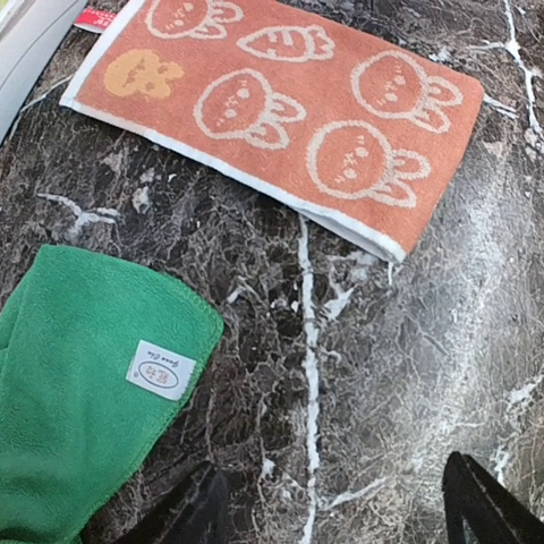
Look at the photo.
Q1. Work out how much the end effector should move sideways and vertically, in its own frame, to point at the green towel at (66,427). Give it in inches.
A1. The sideways and vertical offset from the gripper's axis to the green towel at (66,427) is 5.8 inches to the left and 2.4 inches down.

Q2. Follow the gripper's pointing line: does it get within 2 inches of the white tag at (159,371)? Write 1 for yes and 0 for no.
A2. 0

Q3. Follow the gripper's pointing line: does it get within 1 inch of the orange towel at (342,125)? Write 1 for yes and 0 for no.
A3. 0

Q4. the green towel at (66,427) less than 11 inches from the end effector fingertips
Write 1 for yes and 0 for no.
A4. 1

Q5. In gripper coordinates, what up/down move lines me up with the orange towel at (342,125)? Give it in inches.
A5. The up/down move of the end effector in its own frame that lines it up with the orange towel at (342,125) is 3.1 inches up.

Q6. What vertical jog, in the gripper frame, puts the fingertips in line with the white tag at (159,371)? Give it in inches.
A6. The TCP, moving up or down in the end effector's frame to center on the white tag at (159,371), needs to go 1.4 inches down.

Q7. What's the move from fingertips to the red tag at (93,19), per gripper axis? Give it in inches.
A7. To get to the red tag at (93,19): 6.8 inches to the left, 6.7 inches up and 7.7 inches forward.

